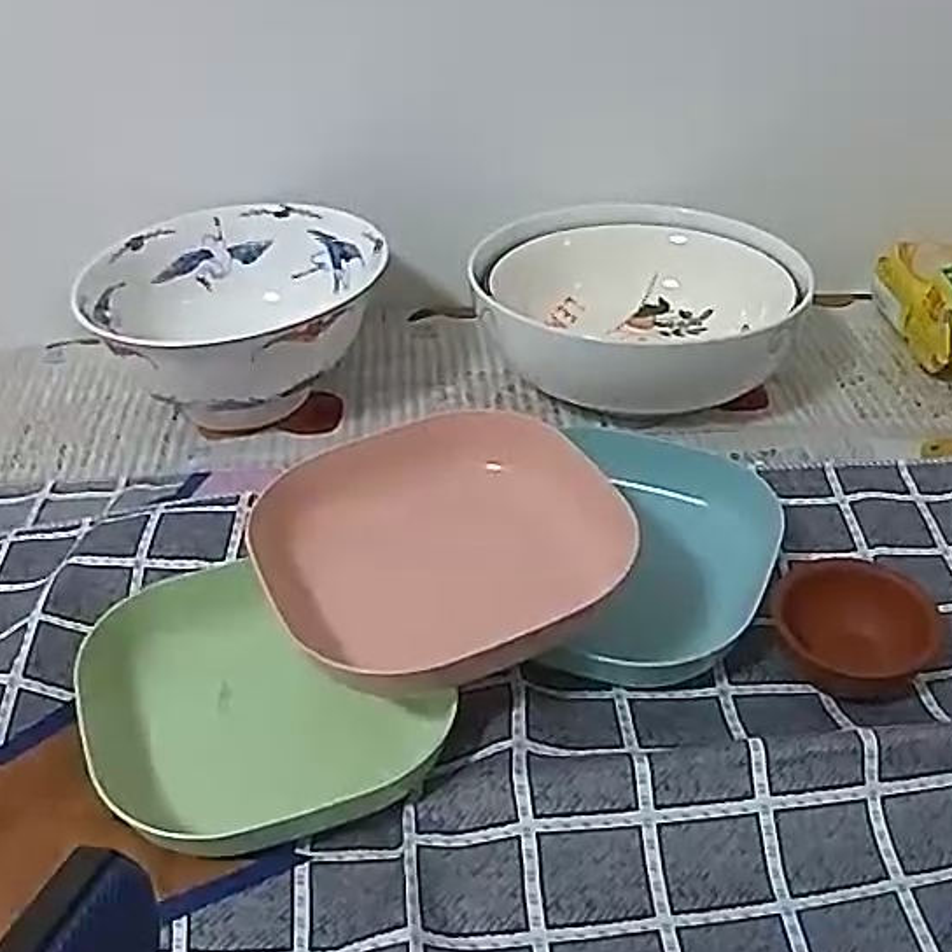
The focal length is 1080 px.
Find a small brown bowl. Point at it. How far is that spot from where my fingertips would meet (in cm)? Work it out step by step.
Where the fingertips would meet: at (606, 834), depth ≈ 13.1 cm
Small brown bowl: at (860, 627), depth ≈ 45.5 cm
Ahead = object depth - fingertip depth = 45.5 - 13.1 = 32.4 cm
Right of the fingertips ≈ 10.8 cm
Down from the fingertips ≈ -0.3 cm
Straight-line distance = √(ahead² + right² + down²) = √(32.4² + 10.8² + (-0.3)²) = 34.2 cm
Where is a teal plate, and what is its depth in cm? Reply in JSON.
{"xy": [690, 545], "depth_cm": 49.8}
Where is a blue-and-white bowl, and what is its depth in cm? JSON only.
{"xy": [230, 294], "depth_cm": 62.9}
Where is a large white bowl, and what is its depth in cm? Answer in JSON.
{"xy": [641, 303], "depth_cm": 67.3}
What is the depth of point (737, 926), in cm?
35.0
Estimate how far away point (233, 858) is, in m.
0.355
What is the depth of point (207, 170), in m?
0.617
